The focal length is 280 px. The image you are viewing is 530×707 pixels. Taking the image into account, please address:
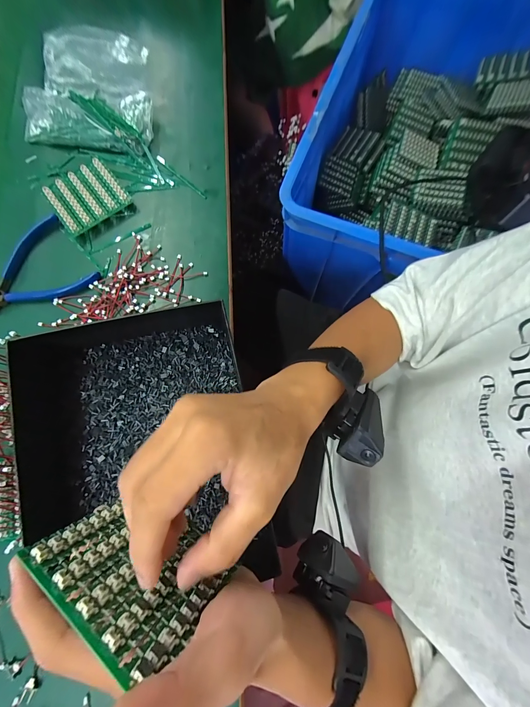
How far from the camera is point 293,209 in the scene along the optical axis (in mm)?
414

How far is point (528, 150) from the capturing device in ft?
1.558

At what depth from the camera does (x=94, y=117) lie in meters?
0.366

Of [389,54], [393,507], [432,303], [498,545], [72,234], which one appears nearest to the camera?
[498,545]

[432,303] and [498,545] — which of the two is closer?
[498,545]

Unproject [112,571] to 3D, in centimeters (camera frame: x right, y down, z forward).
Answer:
(-7.8, 11.2, 14.4)

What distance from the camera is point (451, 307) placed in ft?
0.792

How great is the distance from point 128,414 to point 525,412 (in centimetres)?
31.4

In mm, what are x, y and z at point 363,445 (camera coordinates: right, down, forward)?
(74, 69, 209)

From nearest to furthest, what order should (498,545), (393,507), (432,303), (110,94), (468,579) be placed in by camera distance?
(498,545) → (468,579) → (432,303) → (393,507) → (110,94)

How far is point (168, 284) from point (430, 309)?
0.953ft

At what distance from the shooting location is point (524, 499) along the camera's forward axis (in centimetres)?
17.8

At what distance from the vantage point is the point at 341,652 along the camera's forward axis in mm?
188

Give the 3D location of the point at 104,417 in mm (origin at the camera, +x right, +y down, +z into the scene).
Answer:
(-156, 63, 271)

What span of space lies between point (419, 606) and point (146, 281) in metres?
0.415

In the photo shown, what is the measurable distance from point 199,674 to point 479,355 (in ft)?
0.901

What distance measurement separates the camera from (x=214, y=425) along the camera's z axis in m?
0.132

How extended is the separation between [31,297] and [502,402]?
0.477 metres

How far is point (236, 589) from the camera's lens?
15.1cm

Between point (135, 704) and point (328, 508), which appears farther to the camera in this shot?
point (328, 508)

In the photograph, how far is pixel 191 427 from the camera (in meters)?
0.131

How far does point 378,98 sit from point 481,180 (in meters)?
0.396

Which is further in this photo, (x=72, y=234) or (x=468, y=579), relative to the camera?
(x=72, y=234)
